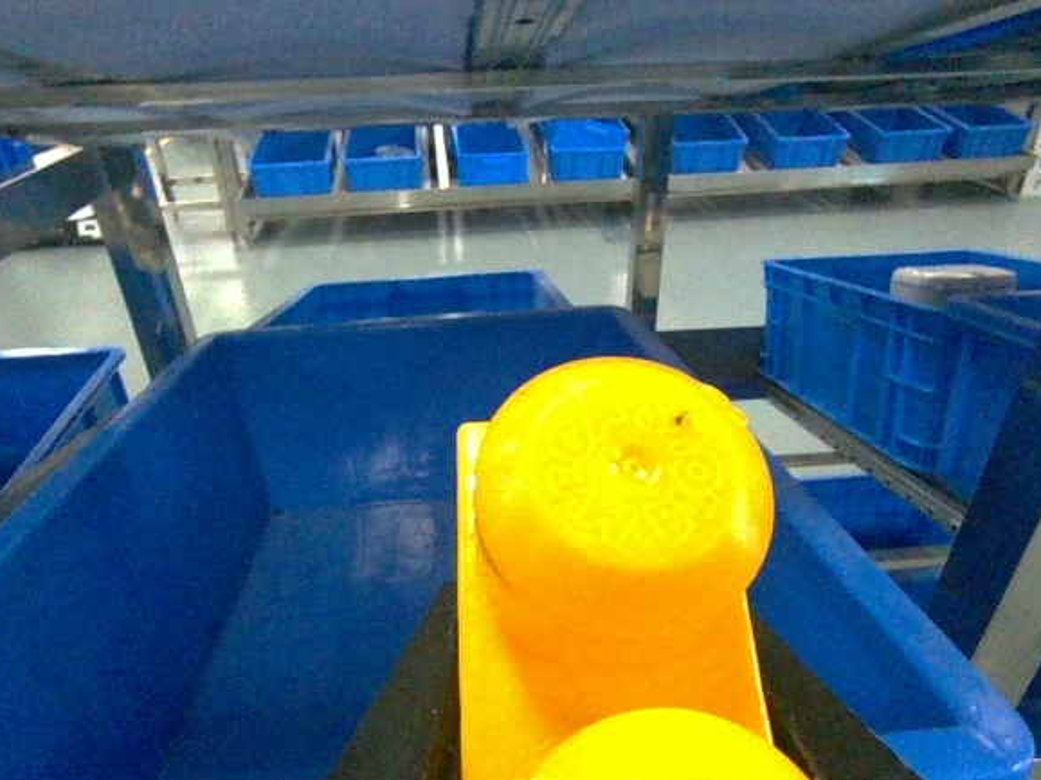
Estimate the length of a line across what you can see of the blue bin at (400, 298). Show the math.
Physical size ~ 34.3 cm
Opposite edges: (280, 306), (557, 288)
Apparent size = sqrt((557 - 280)**2 + (306 - 288)**2) = 278 px
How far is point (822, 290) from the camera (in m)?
0.881
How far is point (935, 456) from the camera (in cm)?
68.0
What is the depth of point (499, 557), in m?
0.066
